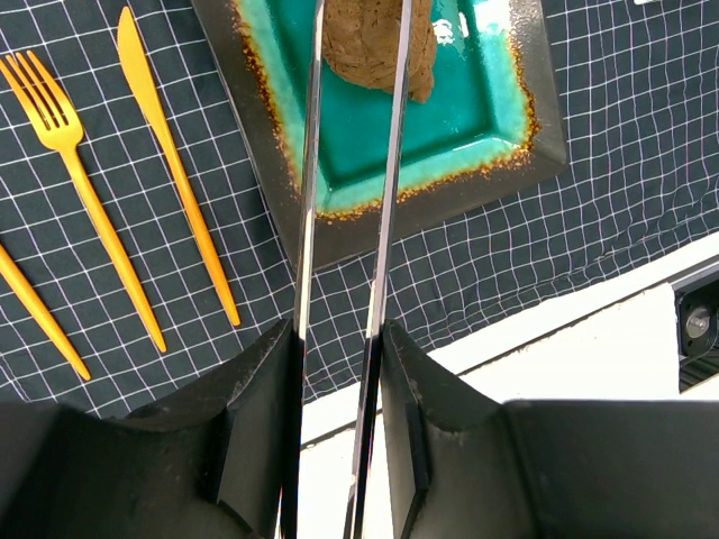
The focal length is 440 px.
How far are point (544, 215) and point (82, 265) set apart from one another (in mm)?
318

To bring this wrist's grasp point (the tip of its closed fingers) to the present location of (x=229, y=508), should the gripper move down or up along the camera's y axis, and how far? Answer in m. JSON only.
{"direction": "down", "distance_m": 0.020}

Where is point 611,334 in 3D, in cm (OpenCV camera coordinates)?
(23.0, 5.2, 39.0)

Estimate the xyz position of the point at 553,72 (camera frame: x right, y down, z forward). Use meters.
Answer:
(0.131, -0.135, 0.287)

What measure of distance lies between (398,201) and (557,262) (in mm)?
155

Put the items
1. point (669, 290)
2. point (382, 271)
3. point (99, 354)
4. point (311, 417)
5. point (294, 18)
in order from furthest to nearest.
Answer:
point (669, 290) > point (311, 417) > point (99, 354) > point (294, 18) > point (382, 271)

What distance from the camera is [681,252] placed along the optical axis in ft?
1.28

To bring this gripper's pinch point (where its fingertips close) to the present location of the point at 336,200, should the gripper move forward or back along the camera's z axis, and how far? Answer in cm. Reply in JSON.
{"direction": "forward", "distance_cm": 12.7}

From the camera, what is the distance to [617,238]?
36.3 centimetres

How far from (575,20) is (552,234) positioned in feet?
0.49

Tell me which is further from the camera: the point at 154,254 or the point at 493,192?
the point at 493,192

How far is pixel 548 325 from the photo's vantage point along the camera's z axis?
36.8 centimetres

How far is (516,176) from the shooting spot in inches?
11.80

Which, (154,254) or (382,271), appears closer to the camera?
(382,271)

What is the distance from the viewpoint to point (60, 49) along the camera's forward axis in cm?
22.7

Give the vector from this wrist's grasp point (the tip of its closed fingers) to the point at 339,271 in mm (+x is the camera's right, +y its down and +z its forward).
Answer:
(-5, -20, 150)

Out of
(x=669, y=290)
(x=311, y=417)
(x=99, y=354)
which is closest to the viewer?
(x=99, y=354)

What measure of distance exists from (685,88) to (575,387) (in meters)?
0.26

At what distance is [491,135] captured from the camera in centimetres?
29.7

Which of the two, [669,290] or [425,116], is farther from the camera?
[669,290]

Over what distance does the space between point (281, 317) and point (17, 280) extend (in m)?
0.15

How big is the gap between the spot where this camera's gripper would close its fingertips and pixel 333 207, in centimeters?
14.1

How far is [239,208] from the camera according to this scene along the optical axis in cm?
26.8

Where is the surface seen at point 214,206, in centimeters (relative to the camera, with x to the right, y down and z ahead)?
(-8.6, -4.3, 26.6)

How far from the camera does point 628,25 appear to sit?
1.029ft

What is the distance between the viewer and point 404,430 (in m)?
0.07

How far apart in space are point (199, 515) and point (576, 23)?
355 millimetres
